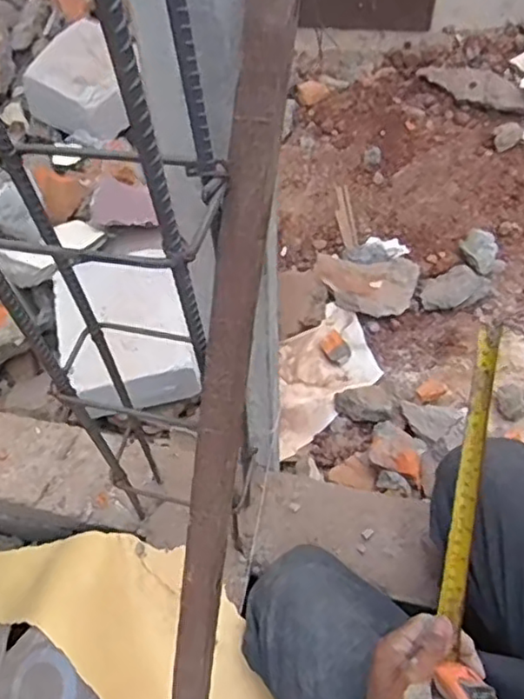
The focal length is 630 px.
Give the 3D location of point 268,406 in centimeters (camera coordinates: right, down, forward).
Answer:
(0.6, 6.4, 69.8)

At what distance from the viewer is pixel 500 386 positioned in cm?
102.0

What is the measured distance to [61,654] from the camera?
63.2 cm

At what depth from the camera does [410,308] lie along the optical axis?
1.15 meters

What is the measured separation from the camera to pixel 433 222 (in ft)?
4.09

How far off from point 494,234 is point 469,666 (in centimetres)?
89.4

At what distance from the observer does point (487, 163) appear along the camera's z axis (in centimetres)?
128.8

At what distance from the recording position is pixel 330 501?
0.80 m

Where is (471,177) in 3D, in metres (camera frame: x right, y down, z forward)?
(0.406, -0.331, 1.281)

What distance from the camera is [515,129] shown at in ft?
4.16

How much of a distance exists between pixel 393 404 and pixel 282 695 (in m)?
0.54

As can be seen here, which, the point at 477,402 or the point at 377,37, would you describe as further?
the point at 377,37

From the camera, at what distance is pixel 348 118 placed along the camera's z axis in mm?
1431

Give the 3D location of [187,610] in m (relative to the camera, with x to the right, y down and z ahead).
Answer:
(-0.050, 0.175, 0.407)

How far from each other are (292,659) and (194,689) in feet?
0.66

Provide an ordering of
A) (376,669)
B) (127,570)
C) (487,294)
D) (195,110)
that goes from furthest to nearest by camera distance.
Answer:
(487,294)
(127,570)
(376,669)
(195,110)

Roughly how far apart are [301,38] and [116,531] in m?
1.32

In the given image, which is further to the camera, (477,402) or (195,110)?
(477,402)

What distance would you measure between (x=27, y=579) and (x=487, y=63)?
1.43 metres

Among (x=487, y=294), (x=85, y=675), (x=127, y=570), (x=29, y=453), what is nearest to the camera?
(x=85, y=675)

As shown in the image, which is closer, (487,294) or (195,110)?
(195,110)

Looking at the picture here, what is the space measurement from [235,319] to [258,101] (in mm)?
112

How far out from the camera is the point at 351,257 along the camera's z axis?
1.21 metres
